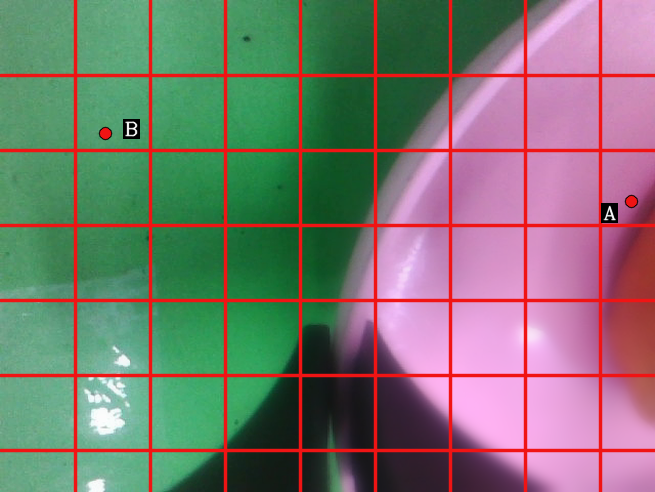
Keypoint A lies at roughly 13.8 centimeters from the camera.
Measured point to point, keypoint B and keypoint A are 13.4 centimeters apart.
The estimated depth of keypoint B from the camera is 11.8 centimeters.
